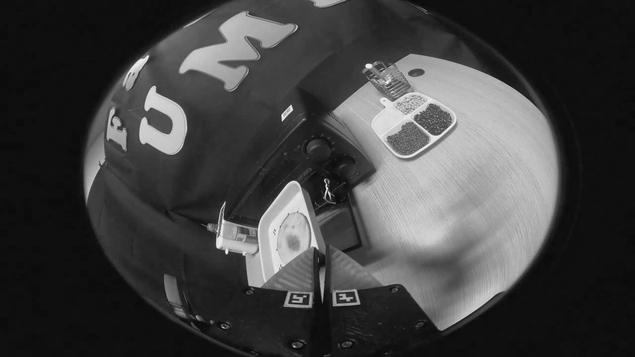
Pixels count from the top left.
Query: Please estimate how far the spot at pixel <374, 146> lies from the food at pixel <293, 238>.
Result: Approximately 10.4 inches
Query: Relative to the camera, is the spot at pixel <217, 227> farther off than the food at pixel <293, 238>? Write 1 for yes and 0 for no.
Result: 1
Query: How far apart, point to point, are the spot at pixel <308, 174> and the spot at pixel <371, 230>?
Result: Approximately 6.3 inches
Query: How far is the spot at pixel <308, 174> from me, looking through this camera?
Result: Approximately 10.6 inches
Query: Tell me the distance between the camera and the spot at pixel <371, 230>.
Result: Approximately 10.3 inches
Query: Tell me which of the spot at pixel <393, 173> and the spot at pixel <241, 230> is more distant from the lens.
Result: The spot at pixel <241, 230>
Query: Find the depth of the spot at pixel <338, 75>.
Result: Approximately 15.1 inches
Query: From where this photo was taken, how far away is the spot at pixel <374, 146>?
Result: Approximately 12.7 inches
